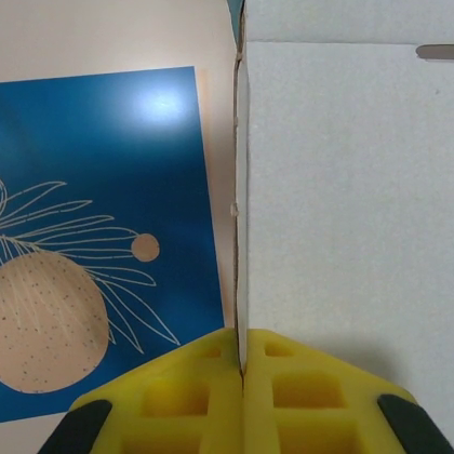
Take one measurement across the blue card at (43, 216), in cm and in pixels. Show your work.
Real size ≈ 41.6 cm
Endpoints: (32, 80), (60, 411)
Size in pixels = sqrt((60 - 32)^2 + (411 - 80)^2) = 332 px
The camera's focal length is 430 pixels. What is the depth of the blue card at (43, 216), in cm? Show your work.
Distance = focal length * real size / size in pixels = 430 * 41.6 / 332 = 53.9 cm
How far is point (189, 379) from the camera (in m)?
0.07
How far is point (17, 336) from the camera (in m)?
0.52
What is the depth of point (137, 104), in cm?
54.9
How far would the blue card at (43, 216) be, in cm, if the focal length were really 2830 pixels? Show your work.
Distance = focal length * real size / size in pixels = 2830 * 41.6 / 332 = 354.6 cm
